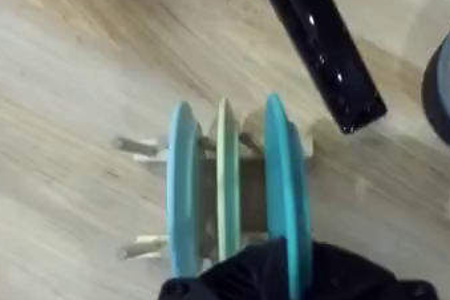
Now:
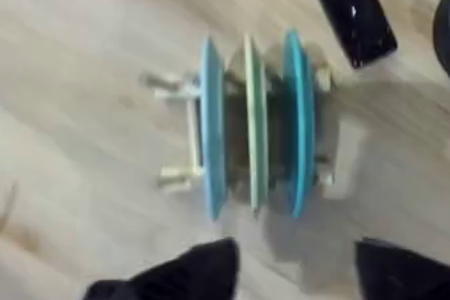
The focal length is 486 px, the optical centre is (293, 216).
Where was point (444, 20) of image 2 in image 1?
[432, 84]
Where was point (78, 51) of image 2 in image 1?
[64, 125]
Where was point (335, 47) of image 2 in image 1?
[324, 114]
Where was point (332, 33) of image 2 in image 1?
[320, 100]
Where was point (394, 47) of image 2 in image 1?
[384, 111]
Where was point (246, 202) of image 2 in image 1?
hidden
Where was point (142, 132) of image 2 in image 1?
[128, 205]
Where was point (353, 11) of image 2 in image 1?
[339, 76]
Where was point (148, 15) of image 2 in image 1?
[134, 88]
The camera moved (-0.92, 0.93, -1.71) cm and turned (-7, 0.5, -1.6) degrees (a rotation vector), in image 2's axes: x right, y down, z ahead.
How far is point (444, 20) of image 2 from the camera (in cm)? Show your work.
Match in image 1: (432, 84)
Lens distortion: small
Corrected for the turn = (432, 84) rotated by (7, -0.5, 1.6) degrees = (438, 22)
Disparity in x = 438 - 444 = -6 px, too small to triangulate
Depth: about 31.5 cm
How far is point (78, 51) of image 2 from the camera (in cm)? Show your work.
Match in image 1: (64, 125)
Lens distortion: small
Corrected for the turn = (64, 125) rotated by (7, -0.5, 1.6) degrees = (55, 54)
Disparity in x = 55 - 78 = -23 px
Pixels from centre = 55 - 293 = -238 px
Depth = (focal length * move right - pixels from centre * move ahead) / disparity = (486 * (-0.92) - (-238) * (-1.71)) / (-23) = (-447.12 - 406.98) / (-23) = -854.1 / (-23) = 37.1 cm
